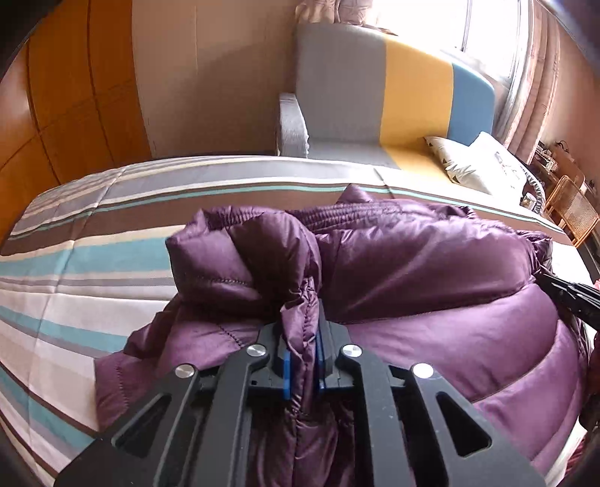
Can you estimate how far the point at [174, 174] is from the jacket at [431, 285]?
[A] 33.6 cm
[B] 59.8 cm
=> A
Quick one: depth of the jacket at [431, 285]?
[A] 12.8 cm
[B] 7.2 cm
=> A
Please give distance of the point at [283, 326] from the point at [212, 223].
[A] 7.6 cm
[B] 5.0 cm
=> A
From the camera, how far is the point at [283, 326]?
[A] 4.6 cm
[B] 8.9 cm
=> B
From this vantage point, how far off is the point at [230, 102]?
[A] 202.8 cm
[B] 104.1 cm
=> B
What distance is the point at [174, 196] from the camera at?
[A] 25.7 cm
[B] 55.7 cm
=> A
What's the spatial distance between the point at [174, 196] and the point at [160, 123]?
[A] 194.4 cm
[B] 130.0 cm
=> B
